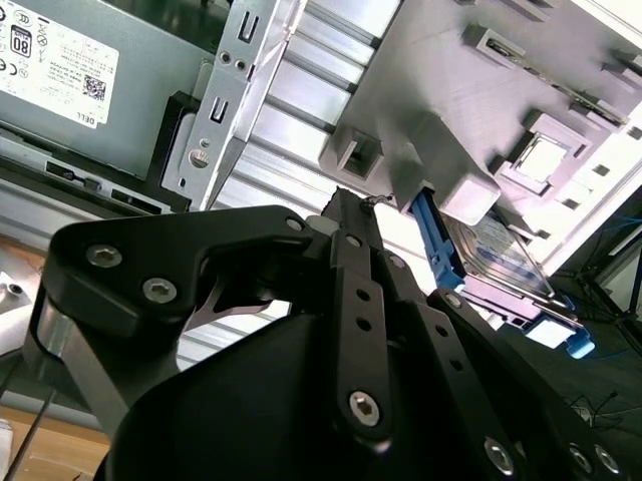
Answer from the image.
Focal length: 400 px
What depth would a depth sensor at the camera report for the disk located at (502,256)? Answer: ~0.292 meters.
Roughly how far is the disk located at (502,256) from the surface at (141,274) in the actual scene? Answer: ~0.276 meters.
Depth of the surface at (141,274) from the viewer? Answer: ~0.074 meters.
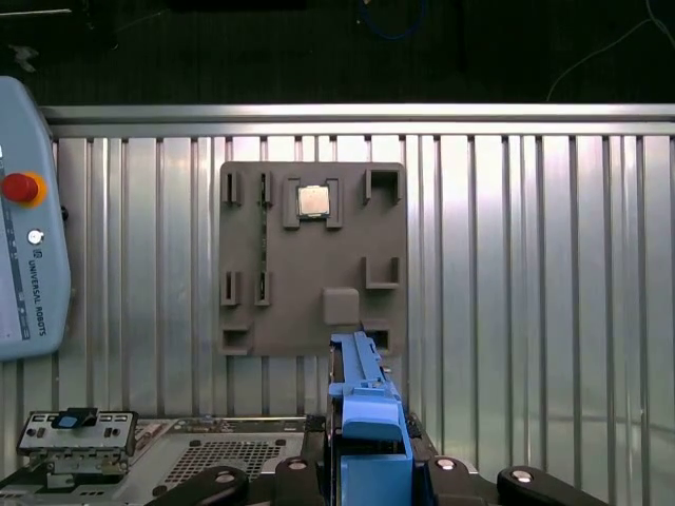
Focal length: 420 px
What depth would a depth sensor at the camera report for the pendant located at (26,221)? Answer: ~0.430 meters.
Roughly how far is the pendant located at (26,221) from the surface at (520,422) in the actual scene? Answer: ~0.582 meters.
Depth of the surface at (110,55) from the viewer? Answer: ~1.289 meters.
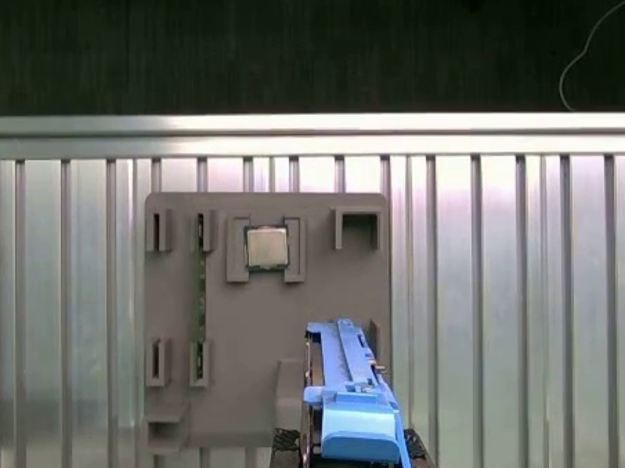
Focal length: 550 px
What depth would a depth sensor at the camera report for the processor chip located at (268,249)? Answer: ~0.454 meters.
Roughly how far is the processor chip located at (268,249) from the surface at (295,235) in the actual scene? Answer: ~0.025 meters.
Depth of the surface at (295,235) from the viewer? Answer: ~0.460 meters.
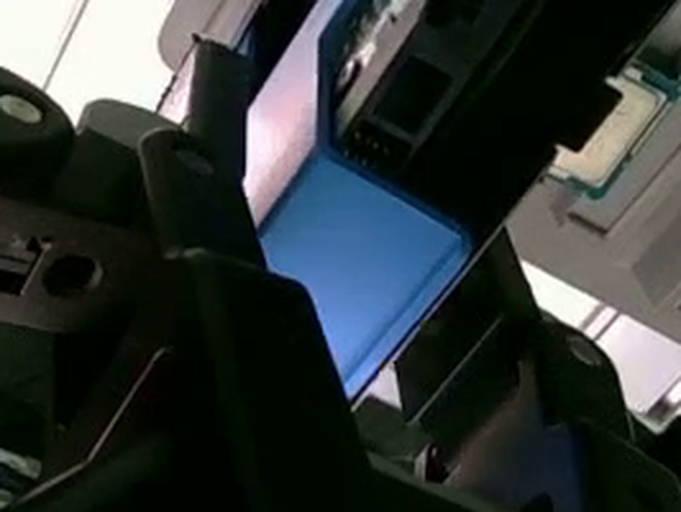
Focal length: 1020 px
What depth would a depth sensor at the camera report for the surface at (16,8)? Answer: ~0.260 meters.
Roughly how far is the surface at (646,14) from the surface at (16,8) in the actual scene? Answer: ~0.196 meters.
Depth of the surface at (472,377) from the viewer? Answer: ~0.128 meters.
